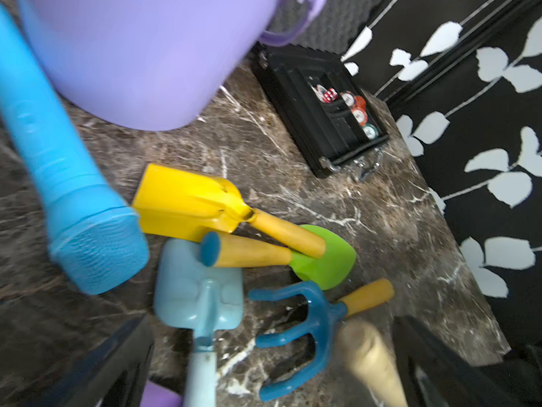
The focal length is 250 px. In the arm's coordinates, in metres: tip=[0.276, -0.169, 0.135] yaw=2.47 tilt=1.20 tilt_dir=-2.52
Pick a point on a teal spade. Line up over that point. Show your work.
Teal spade: at (199, 297)
Where the gripper would land: (170, 354)
Error right in the picture ≈ 0.007 m
Error up in the picture ≈ 0.032 m
Picture right, in the arm's axes = (cos(yaw), sin(yaw)) = (cos(2.47), sin(2.47)) = (-0.783, 0.622)
Picture up, in the arm's axes = (-sin(yaw), cos(yaw)) = (-0.622, -0.783)
Move = error right × picture right + error up × picture up = 0.007 × (-0.783, 0.622) + 0.032 × (-0.622, -0.783) = (-0.025, -0.021) m
New position = tip + move = (0.276, -0.169) + (-0.025, -0.021) = (0.251, -0.190) m
Distance to move = √((-0.025)² + (-0.021)²) = 0.033 m
Already lined up (within 0.02 m)? 0.033 ≥ 0.02, so no
